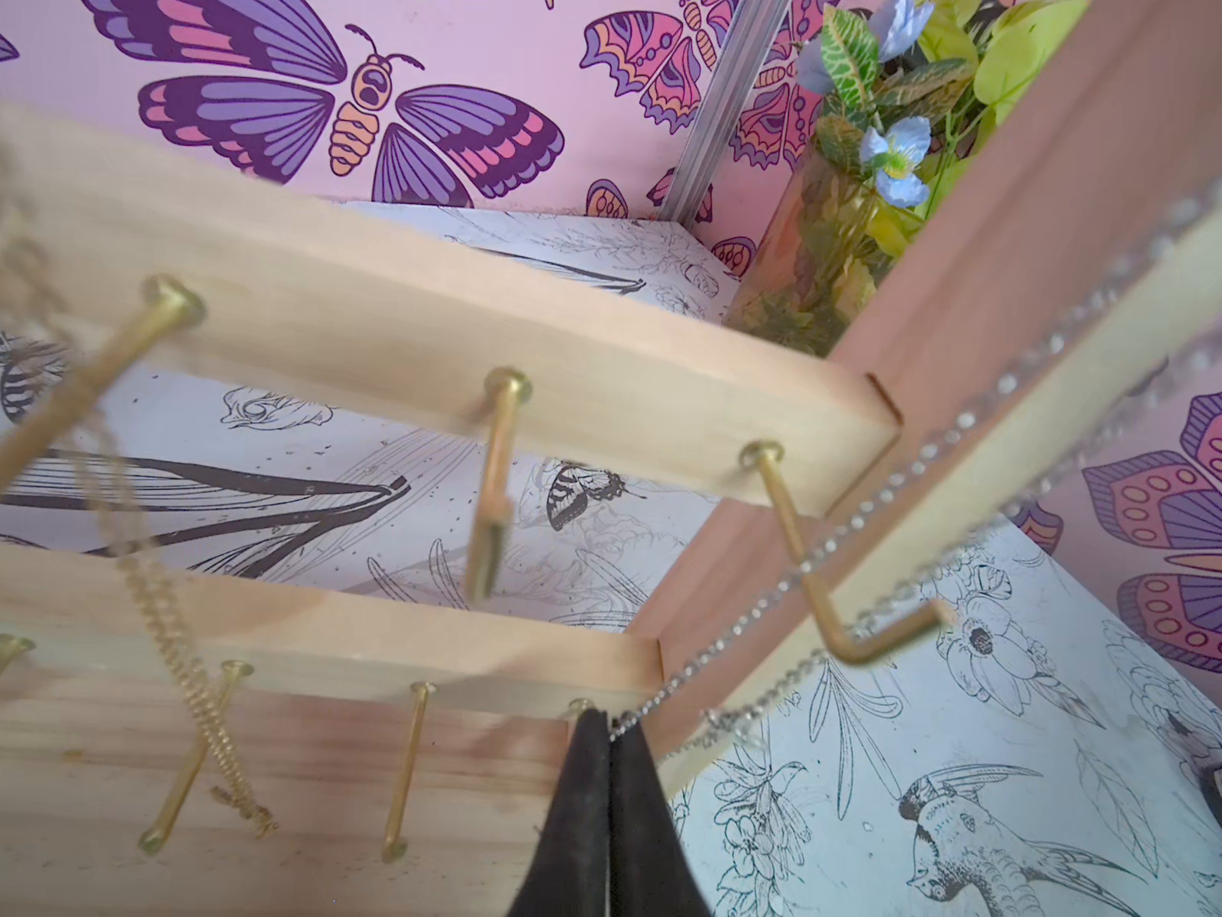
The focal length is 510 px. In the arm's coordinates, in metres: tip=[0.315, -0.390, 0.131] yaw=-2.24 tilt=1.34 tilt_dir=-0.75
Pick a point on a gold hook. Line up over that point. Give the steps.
Gold hook: at (506, 383)
Spot straight below the gripper: (496, 876)
Offset right in the picture ≈ -0.034 m
Offset up in the picture ≈ 0.016 m
Picture right, in the arm's axes = (cos(yaw), sin(yaw)) = (cos(-2.24), sin(-2.24)) = (-0.620, -0.784)
Picture up, in the arm's axes = (-sin(yaw), cos(yaw)) = (0.784, -0.620)
Move = offset right * picture right + offset up * picture up = -0.034 * (-0.620, -0.784) + 0.016 * (0.784, -0.620) = (0.034, 0.017) m
New position = tip + move = (0.315, -0.390) + (0.034, 0.017) = (0.349, -0.373) m
Length of the move = sqrt(0.034^2 + 0.017^2) = 0.038 m
Lined up before moving (within 0.02 m)? 0.038 >= 0.02, so no
